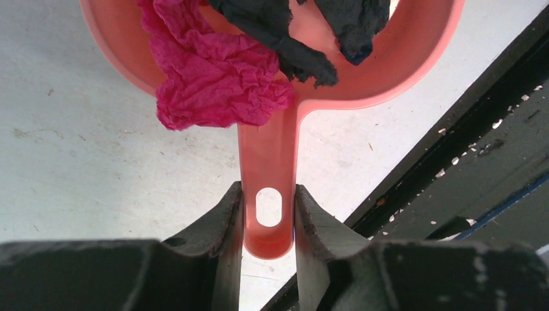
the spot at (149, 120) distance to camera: 19.9 centimetres
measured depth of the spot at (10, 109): 20.5 centimetres
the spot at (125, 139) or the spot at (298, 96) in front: The spot at (298, 96)
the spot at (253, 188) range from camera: 12.9 centimetres
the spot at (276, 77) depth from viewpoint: 10.8 centimetres
